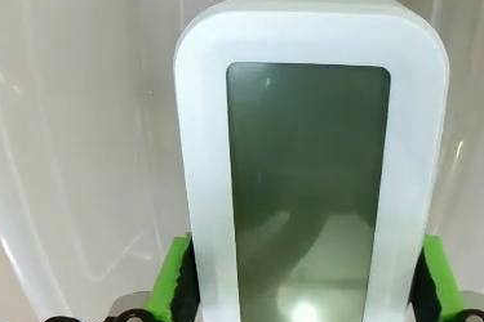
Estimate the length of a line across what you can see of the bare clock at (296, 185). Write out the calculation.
Actual size ≈ 6.1 cm
Endpoints: (186, 181), (430, 191)
Size in the image = sqrt((430 - 186)^2 + (191 - 181)^2) = 244 px
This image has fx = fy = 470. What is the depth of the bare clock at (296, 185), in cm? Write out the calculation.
Distance = focal length * actual size / size in the image = 470 * 6.1 / 244 = 11.8 cm
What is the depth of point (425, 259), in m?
0.121
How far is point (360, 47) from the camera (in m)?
0.098
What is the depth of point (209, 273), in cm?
12.9
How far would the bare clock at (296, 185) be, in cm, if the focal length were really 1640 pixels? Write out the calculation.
Distance = focal length * actual size / size in the image = 1640 * 6.1 / 244 = 41.0 cm
